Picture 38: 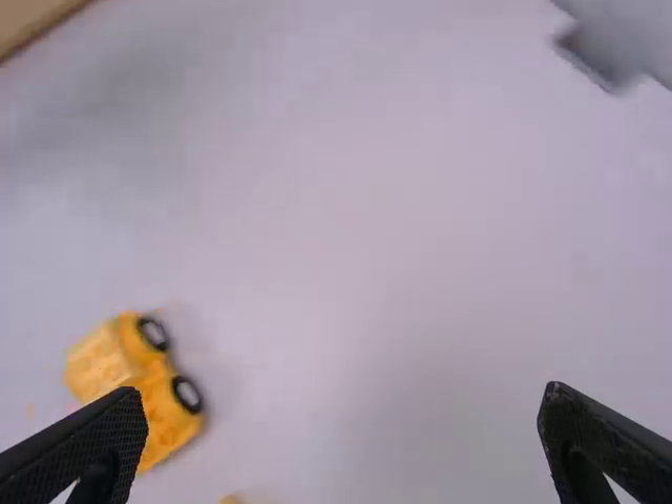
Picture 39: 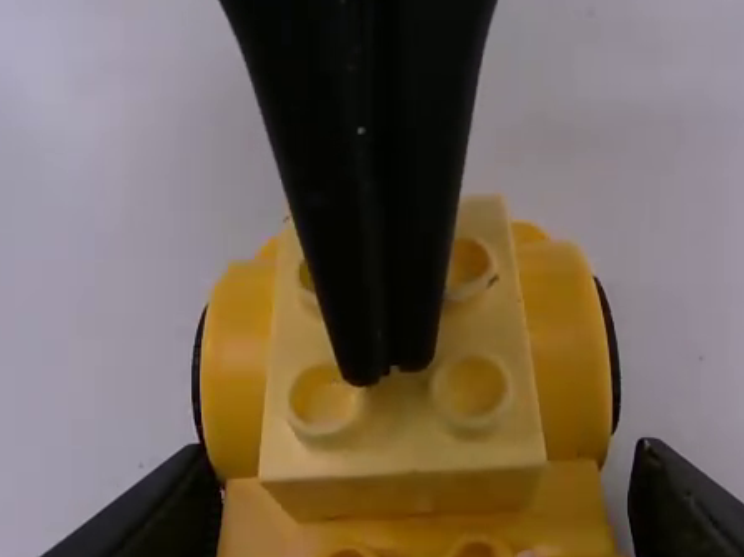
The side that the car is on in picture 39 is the right.
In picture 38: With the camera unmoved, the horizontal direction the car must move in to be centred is right.
